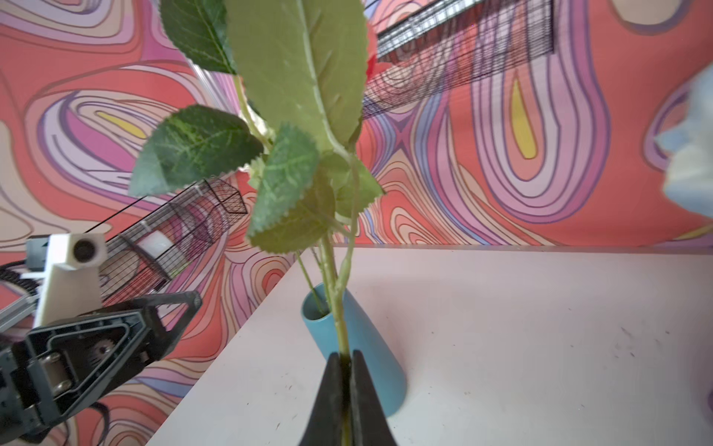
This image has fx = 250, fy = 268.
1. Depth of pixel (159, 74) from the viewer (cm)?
It's 68.3 cm away.
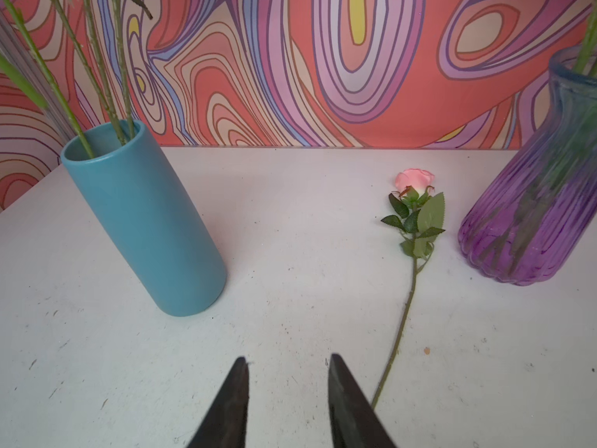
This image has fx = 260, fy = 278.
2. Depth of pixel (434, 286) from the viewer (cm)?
It's 34.4 cm away.
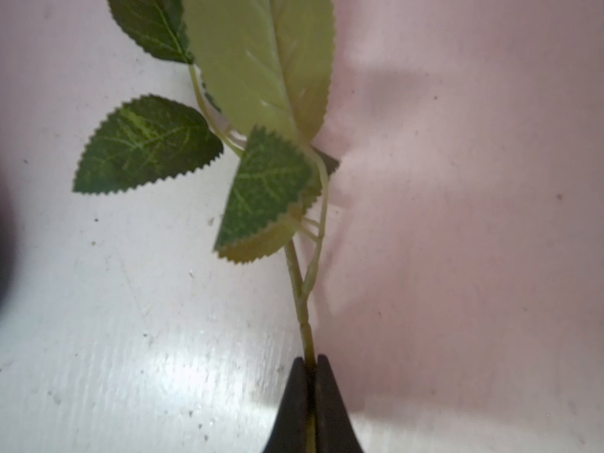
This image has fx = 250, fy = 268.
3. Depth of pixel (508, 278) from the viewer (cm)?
It's 9.3 cm away.
